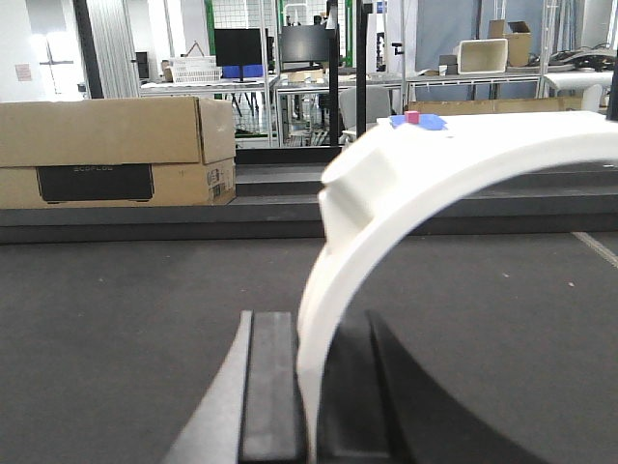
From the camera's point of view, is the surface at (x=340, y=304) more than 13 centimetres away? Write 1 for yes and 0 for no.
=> 0
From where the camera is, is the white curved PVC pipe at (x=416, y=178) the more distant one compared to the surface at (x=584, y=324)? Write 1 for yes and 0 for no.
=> 0
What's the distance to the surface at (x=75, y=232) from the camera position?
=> I'd say 100.1 centimetres.
